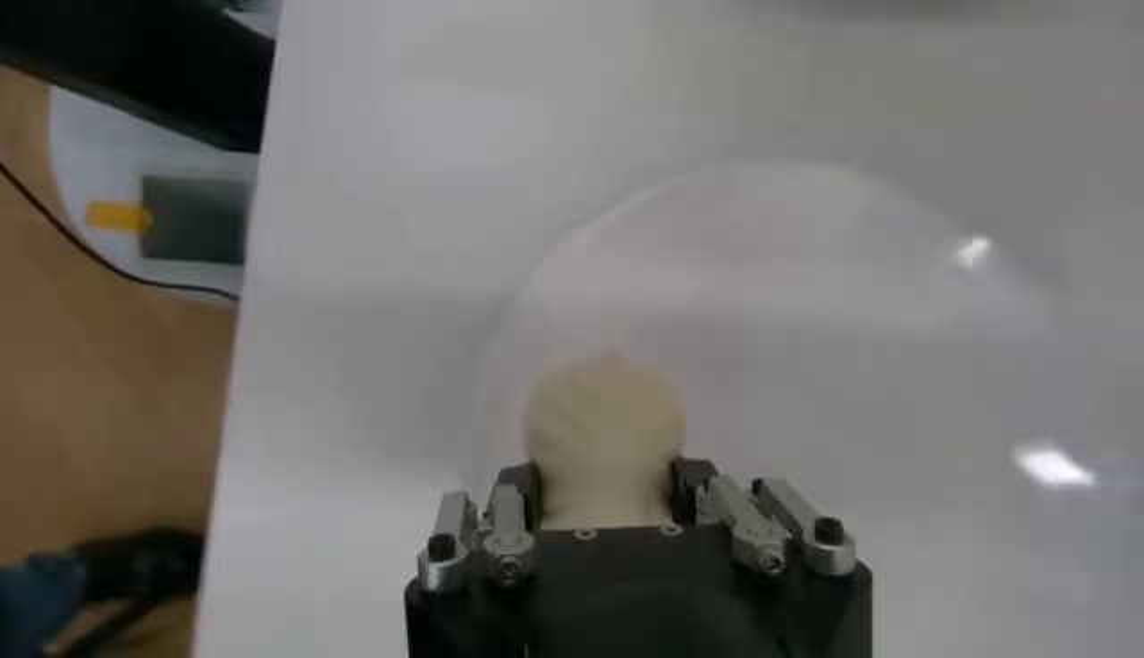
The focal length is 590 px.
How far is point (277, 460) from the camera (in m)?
0.32
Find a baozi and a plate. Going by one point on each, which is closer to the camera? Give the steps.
Baozi: pixel (603, 433), depth: about 21.6 cm
Plate: pixel (841, 304), depth: about 31.6 cm
Comparison: 21.6 < 31.6
Closer to the camera: baozi
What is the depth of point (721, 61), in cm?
33.1
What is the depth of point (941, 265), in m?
0.31
